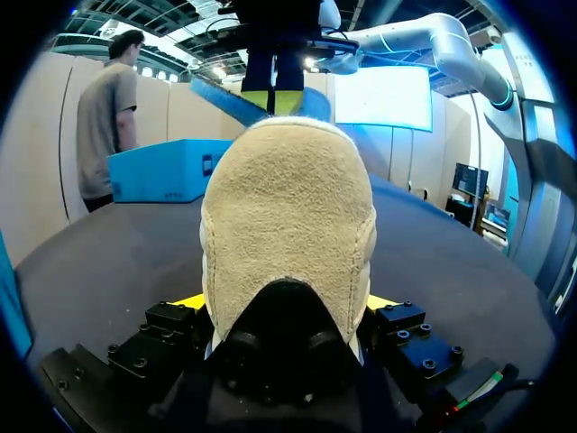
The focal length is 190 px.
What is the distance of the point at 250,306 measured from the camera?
0.209 ft

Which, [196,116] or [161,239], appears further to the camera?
[196,116]

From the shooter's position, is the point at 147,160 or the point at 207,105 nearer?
the point at 147,160

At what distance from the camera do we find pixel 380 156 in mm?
1939

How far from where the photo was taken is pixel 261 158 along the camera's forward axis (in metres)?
0.063

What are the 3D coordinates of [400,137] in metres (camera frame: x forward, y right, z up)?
(1.771, 1.320, 0.969)

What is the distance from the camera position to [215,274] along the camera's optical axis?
70 millimetres

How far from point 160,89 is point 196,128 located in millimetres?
801

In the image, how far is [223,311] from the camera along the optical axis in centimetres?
6.8

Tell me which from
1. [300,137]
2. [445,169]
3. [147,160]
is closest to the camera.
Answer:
[300,137]

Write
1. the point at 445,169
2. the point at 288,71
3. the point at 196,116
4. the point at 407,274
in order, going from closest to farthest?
the point at 288,71 → the point at 407,274 → the point at 445,169 → the point at 196,116

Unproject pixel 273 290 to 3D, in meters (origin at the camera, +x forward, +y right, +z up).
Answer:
(0.063, -0.005, -0.024)

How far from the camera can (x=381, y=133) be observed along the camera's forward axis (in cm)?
183.3

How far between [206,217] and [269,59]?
0.133 meters

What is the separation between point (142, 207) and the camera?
35.0 centimetres

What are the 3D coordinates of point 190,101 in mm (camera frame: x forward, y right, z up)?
(1969, -1298, 1619)

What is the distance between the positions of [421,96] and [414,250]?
5.749 ft

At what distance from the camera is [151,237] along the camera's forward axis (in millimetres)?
228

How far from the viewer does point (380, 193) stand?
1.714 feet

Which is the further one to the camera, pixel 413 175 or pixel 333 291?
pixel 413 175

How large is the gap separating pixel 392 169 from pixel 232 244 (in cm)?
233.6

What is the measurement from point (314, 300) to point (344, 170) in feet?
0.159

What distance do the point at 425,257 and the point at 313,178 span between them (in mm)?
226
